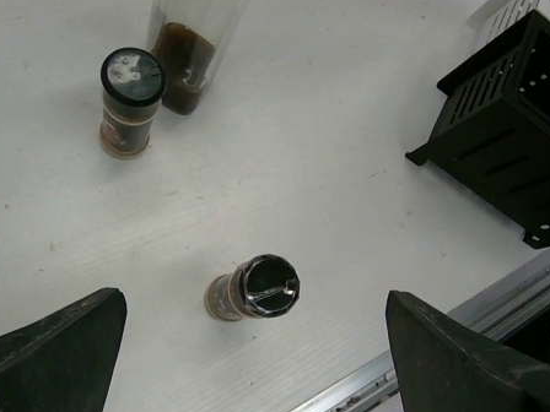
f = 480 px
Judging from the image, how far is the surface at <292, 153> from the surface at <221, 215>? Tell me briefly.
Taking depth into account, the surface at <292, 153> and the surface at <221, 215> are 94 millimeters apart.
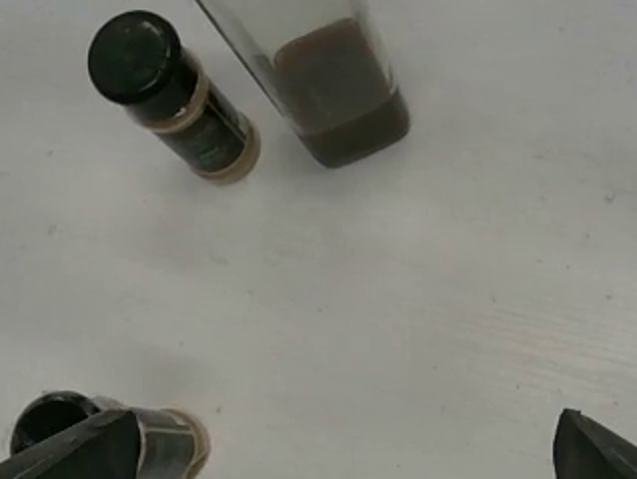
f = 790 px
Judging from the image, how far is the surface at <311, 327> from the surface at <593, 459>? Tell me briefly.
Taking depth into account, the surface at <311, 327> and the surface at <593, 459> are 279 millimeters apart.
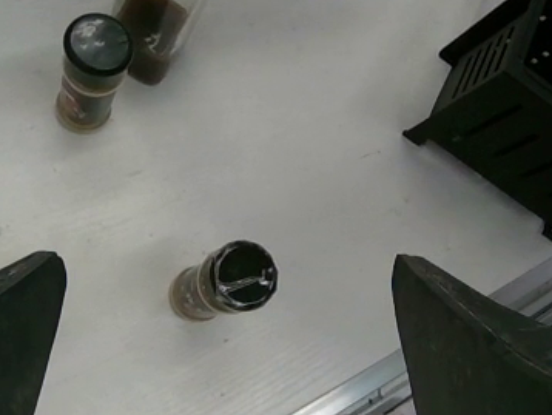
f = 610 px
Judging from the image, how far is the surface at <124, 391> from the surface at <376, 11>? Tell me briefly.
Taking depth into account, the surface at <124, 391> and the surface at <376, 11> are 402 millimeters apart.
